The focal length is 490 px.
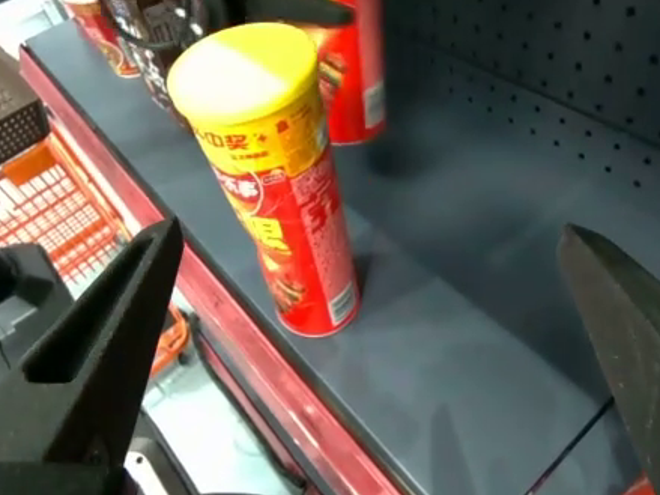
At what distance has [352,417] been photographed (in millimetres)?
334

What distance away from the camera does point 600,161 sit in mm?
424

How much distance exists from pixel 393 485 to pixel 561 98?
33.1cm

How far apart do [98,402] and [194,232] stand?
1.297 feet

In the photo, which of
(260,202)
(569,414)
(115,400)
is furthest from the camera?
(569,414)

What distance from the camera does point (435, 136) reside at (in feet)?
1.611

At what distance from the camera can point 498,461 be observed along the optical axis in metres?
0.306

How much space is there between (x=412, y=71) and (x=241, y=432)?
1000 mm

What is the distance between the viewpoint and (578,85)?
1.306 ft

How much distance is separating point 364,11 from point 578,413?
287 mm

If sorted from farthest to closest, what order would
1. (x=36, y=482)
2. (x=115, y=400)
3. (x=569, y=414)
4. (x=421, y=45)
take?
1. (x=421, y=45)
2. (x=569, y=414)
3. (x=115, y=400)
4. (x=36, y=482)

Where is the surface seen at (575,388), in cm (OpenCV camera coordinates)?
(16.1, 9.3, 32.5)

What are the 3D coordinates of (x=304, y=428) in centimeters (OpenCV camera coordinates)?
(-1.9, 13.4, 37.1)

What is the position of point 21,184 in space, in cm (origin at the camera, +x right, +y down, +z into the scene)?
(-50.1, -10.3, 81.9)

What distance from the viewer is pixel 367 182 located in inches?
18.47

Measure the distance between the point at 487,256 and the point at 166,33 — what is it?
35.2 cm

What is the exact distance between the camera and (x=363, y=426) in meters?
0.330

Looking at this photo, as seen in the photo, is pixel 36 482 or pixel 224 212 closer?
pixel 36 482

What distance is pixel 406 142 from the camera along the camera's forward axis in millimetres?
493

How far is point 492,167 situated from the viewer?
45.3cm

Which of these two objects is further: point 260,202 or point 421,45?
point 421,45

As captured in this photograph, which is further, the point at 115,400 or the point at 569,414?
the point at 569,414

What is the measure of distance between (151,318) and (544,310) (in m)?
0.324
